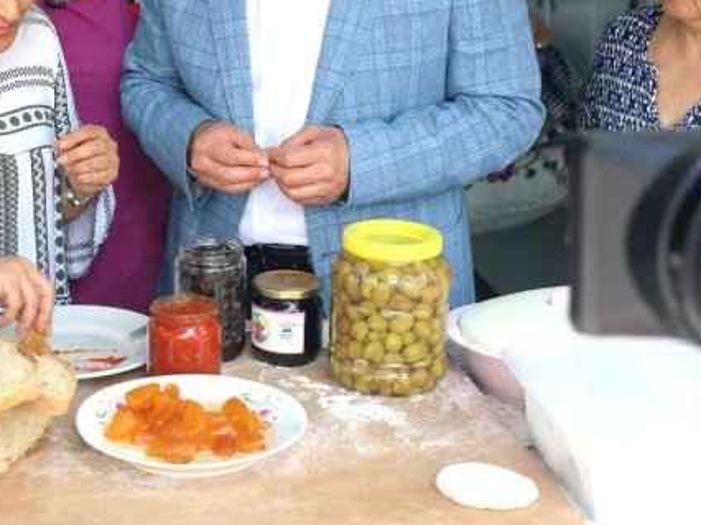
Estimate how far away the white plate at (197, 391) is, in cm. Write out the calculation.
Endpoints: (75, 425), (309, 425)
Real span: about 29.0 cm
Span in pixels = 309 - 75 = 234 px
Focal length: about 1460 px
Distance from the camera = focal length * real span / span in pixels = 1460 * 29.0 / 234 = 180.9 cm
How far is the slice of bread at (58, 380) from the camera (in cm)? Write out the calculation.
Endpoints: (54, 355), (54, 416)
Real span: about 7.3 cm
Span in pixels = 416 - 355 = 61 px
Distance from the camera = focal length * real span / span in pixels = 1460 * 7.3 / 61 = 174.7 cm
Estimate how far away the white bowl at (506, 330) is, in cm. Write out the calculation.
Endpoints: (447, 331), (572, 331)
Real span: about 16.6 cm
Span in pixels = 572 - 447 = 125 px
Distance from the camera = focal length * real span / span in pixels = 1460 * 16.6 / 125 = 193.9 cm
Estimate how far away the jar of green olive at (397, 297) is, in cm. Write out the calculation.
Endpoints: (389, 219), (389, 396)
Real span: about 23.0 cm
Span in pixels = 396 - 219 = 177 px
Distance from the camera = focal length * real span / span in pixels = 1460 * 23.0 / 177 = 189.7 cm
